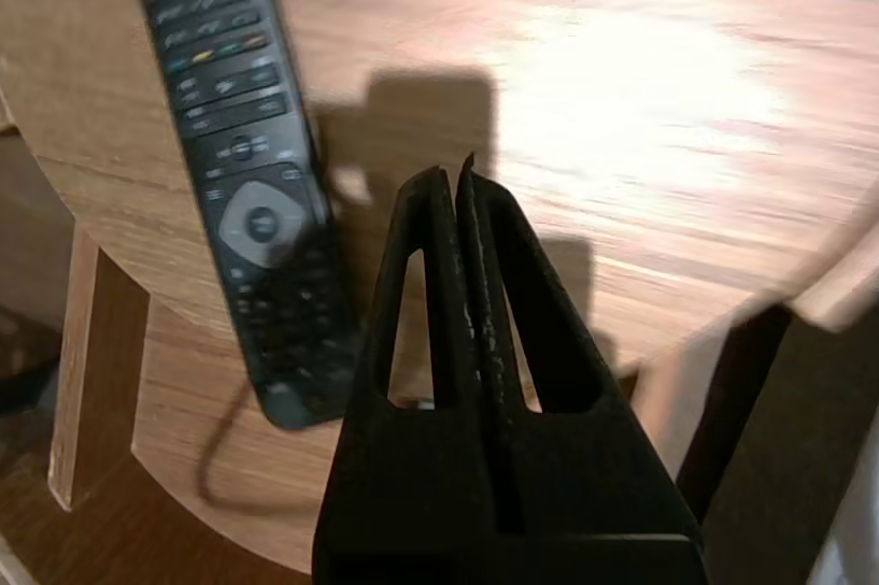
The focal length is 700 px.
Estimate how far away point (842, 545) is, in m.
0.52
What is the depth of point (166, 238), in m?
0.27
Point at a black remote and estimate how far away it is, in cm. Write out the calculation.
Position in the image: (220, 38)
Edge pixels: (189, 171), (311, 136)
Apparent span = sqrt((311 - 189)**2 + (171 - 136)**2) = 127 px
Actual span ~ 4.7 cm
Distance from the camera = focal length * actual span / apparent span = 700 * 4.7 / 127 = 25.9 cm
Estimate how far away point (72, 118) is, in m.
0.27
